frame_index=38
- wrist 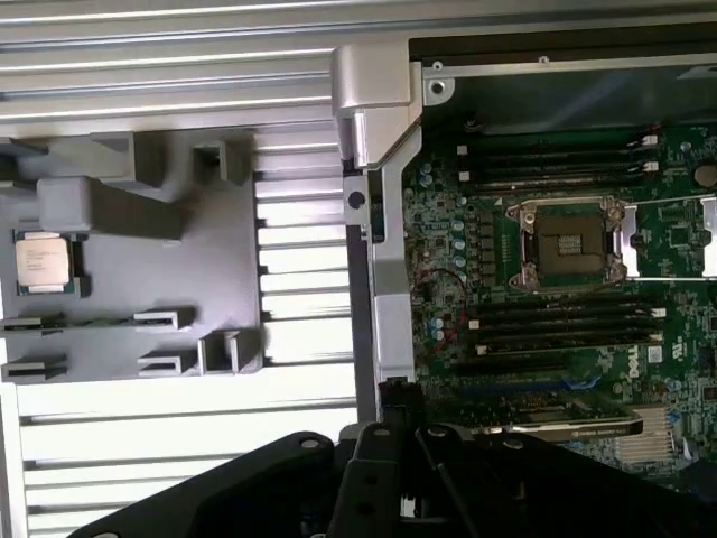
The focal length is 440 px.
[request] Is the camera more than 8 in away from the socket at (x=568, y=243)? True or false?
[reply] True.
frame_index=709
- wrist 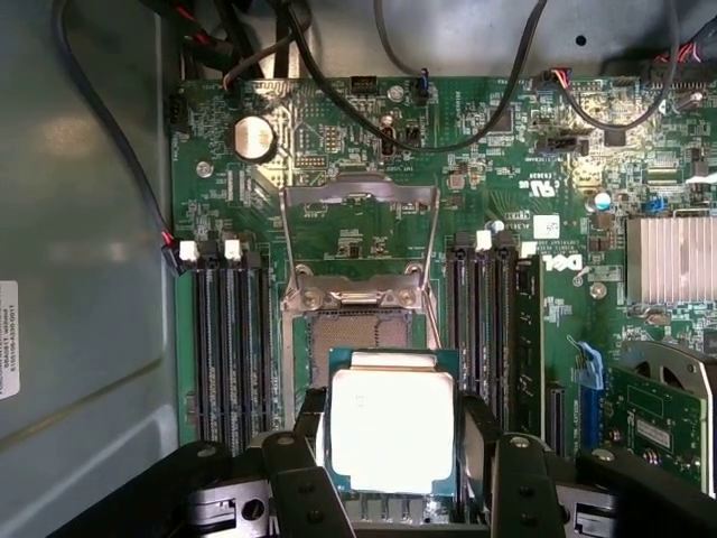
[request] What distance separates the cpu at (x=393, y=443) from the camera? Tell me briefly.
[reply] Estimated at 5 in.
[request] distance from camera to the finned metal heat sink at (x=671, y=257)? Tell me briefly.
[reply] About 8 in from the camera.
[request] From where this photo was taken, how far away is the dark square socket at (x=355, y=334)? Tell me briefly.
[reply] The camera is 8 in from the dark square socket at (x=355, y=334).
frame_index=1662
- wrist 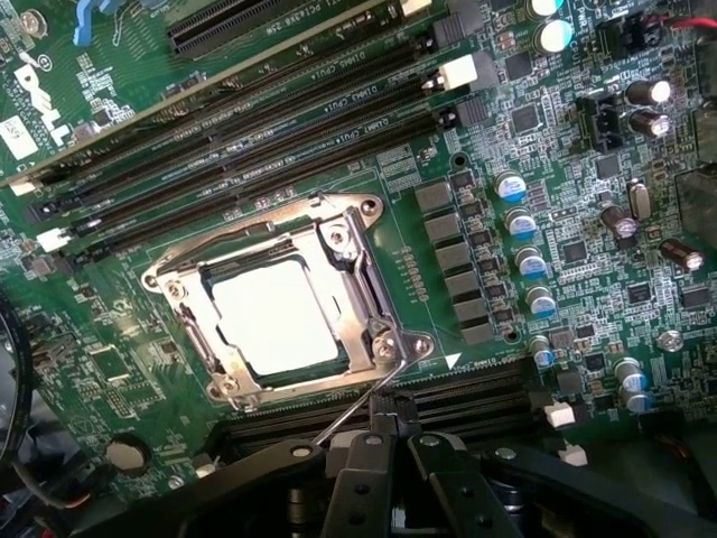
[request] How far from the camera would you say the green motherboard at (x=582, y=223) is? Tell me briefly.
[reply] Close to 5 in.
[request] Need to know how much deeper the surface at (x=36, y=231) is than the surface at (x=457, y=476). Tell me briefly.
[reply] Around 4 in deeper.
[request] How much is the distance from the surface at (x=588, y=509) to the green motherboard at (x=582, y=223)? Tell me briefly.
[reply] Roughly 3 in.
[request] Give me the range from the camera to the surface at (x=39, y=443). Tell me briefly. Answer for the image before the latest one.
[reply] The camera is 5 in from the surface at (x=39, y=443).
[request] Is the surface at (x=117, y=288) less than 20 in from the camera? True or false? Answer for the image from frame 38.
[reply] True.
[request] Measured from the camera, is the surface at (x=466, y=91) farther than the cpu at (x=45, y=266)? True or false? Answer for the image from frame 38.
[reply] False.
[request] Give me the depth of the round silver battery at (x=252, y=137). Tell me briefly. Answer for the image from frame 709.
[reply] 8 in or so.
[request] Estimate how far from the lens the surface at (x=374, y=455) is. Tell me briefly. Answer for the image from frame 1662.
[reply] 4 in from the camera.
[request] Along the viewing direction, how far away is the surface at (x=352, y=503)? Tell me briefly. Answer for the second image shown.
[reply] 8 in from the camera.
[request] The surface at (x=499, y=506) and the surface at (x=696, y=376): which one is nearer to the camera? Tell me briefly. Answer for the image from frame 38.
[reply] The surface at (x=499, y=506) is closest.
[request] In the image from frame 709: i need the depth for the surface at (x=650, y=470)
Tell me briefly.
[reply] That's 4 in.
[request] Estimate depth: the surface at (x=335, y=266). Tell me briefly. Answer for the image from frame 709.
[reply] It's about 9 in away.
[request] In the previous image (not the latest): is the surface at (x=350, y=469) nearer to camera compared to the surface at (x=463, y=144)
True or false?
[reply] True.
